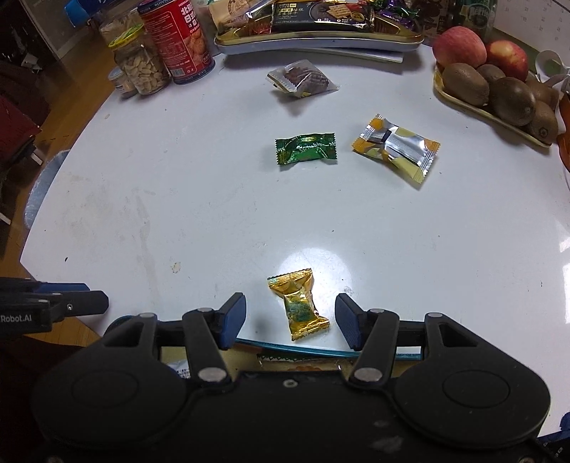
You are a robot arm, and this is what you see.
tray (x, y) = (320,40)
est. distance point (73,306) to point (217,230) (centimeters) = 14.6
